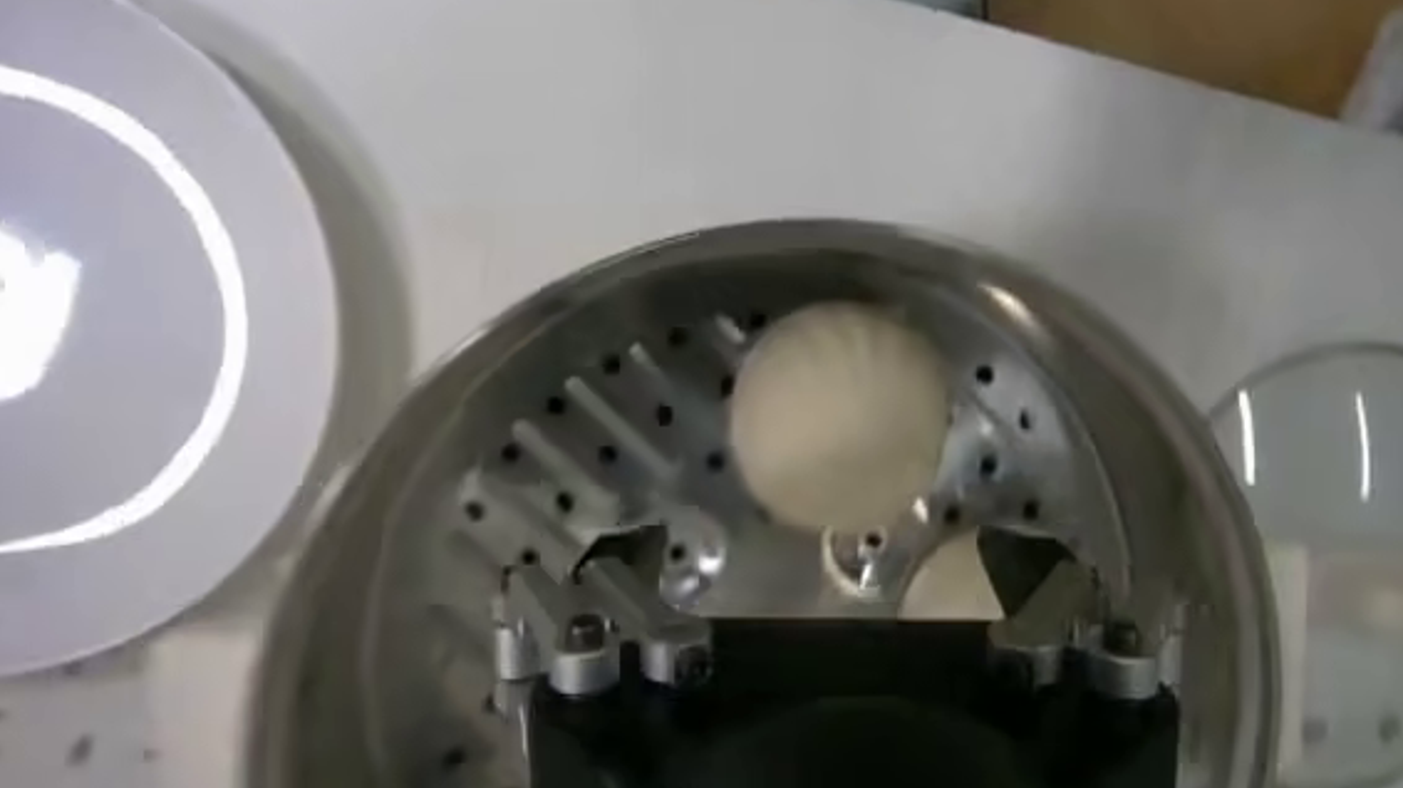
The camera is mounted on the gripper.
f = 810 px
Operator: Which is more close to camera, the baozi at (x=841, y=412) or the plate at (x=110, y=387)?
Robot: the baozi
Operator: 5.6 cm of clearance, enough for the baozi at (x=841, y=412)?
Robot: no
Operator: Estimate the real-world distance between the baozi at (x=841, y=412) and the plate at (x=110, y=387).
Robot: ~36.3 cm
